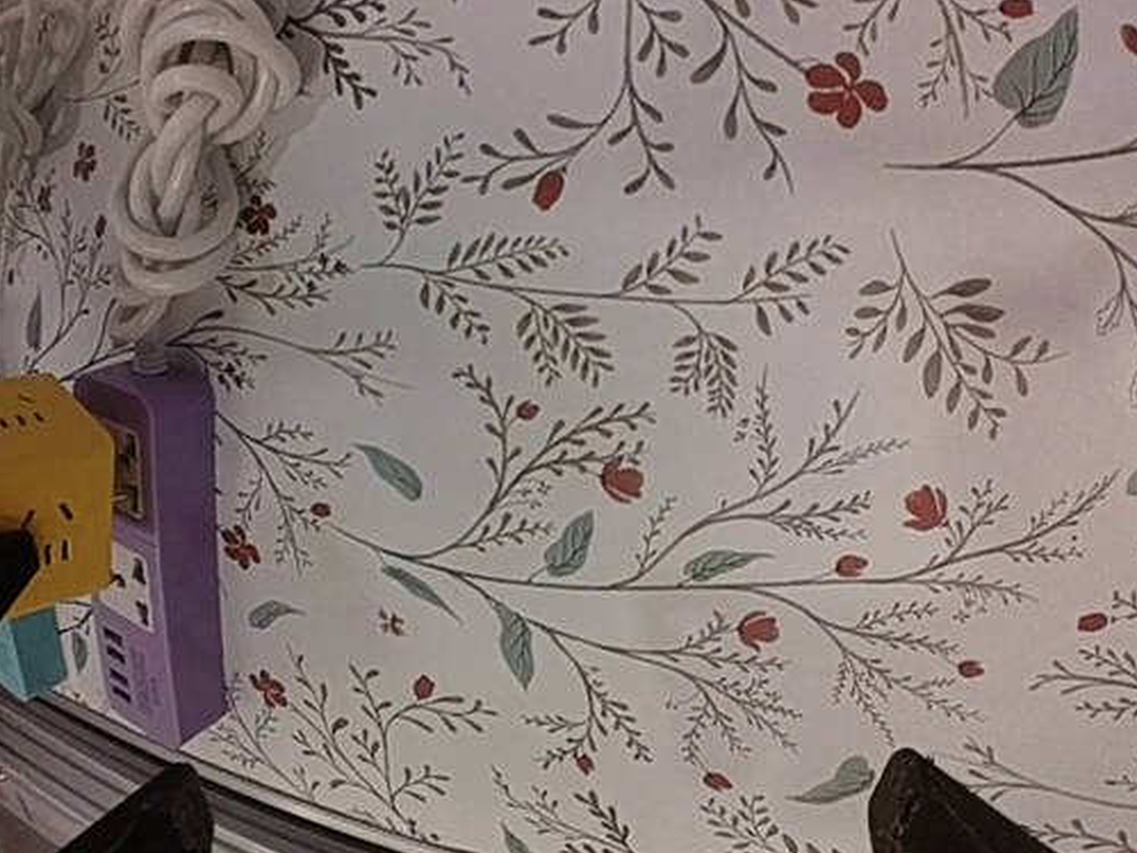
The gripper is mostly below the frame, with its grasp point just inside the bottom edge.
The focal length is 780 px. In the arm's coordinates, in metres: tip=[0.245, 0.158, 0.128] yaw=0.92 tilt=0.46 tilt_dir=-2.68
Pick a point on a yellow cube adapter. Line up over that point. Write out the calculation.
Yellow cube adapter: pixel (5, 452)
Where the gripper would land: (724, 513)
Offset right in the image ≈ -0.180 m
Offset up in the image ≈ 0.023 m
Image right, in the arm's axes = (cos(yaw), sin(yaw)) = (cos(0.92), sin(0.92)) = (0.606, 0.796)
Image up, in the arm's axes = (-sin(yaw), cos(yaw)) = (-0.796, 0.606)
Move = offset right · image right + offset up · image up = -0.180 · (0.606, 0.796) + 0.023 · (-0.796, 0.606) = (-0.127, -0.129) m
Goal = tip + move = (0.245, 0.158) + (-0.127, -0.129) = (0.118, 0.029) m
Length of the move = √((-0.127)² + (-0.129)²) = 0.181 m
Already lined up (within 0.02 m)? 0.181 ≥ 0.02, so no
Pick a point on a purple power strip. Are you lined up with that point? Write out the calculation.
Purple power strip: pixel (160, 651)
Where the gripper would land: (724, 513)
Offset right in the image ≈ -0.202 m
Offset up in the image ≈ -0.076 m
Image right, in the arm's axes = (cos(yaw), sin(yaw)) = (cos(0.92), sin(0.92)) = (0.606, 0.796)
Image up, in the arm's axes = (-sin(yaw), cos(yaw)) = (-0.796, 0.606)
Move = offset right · image right + offset up · image up = -0.202 · (0.606, 0.796) + (-0.076) · (-0.796, 0.606) = (-0.062, -0.207) m
Goal = tip + move = (0.245, 0.158) + (-0.062, -0.207) = (0.183, -0.049) m
Length of the move = √((-0.062)² + (-0.207)²) = 0.216 m
Lined up (within 0.02 m)? 0.216 ≥ 0.02, so no
